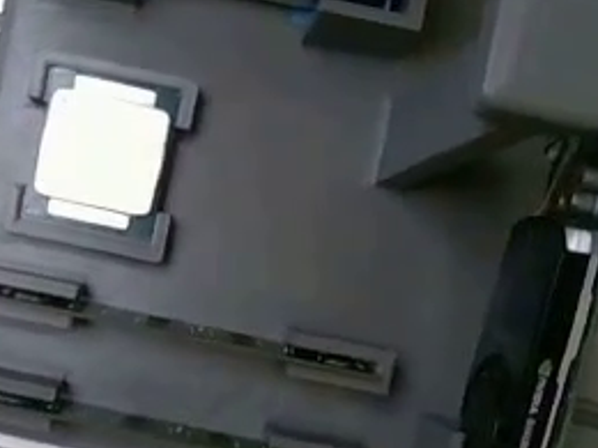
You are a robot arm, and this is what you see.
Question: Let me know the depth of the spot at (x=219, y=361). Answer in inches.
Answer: 12.8 in

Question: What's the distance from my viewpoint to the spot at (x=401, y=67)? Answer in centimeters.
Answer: 34.1 cm

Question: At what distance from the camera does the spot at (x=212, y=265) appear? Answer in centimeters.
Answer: 32.7 cm

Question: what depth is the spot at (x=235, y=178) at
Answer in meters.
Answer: 0.330 m

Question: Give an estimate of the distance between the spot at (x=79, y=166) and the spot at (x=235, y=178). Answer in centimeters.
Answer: 5.6 cm

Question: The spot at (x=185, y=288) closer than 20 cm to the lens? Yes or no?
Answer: no

